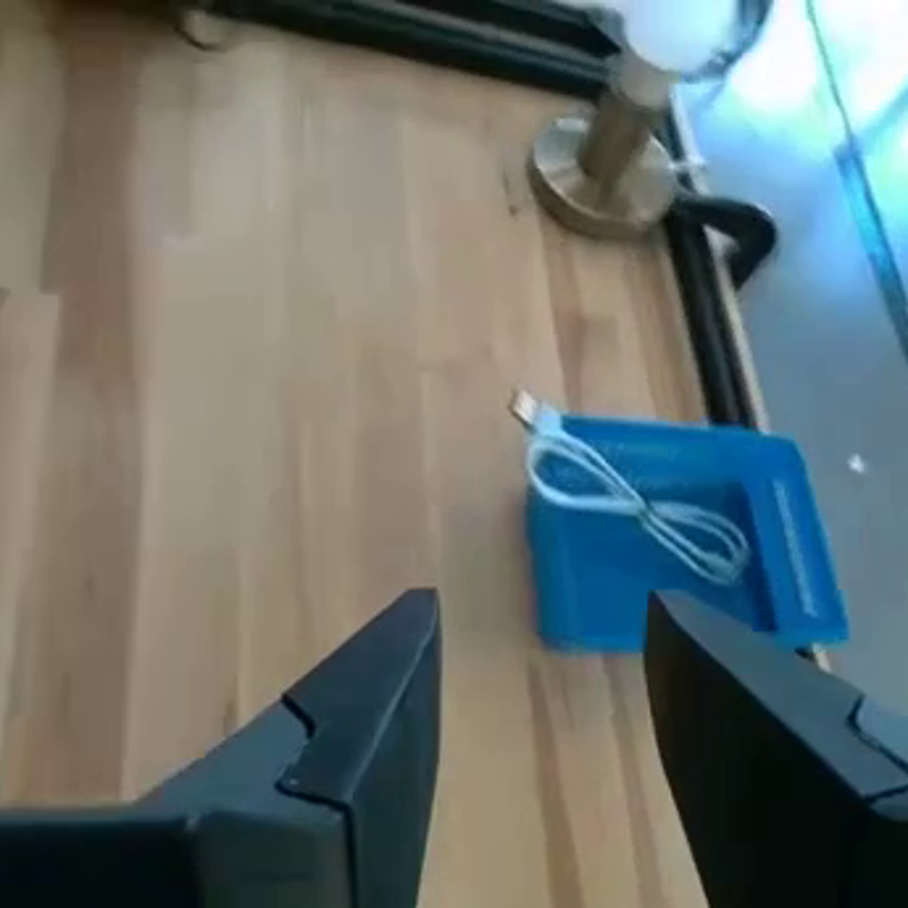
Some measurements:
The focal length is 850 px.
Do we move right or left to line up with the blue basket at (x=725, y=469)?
right
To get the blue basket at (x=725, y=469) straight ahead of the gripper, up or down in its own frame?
down
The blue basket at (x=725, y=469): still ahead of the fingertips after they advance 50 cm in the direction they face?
no
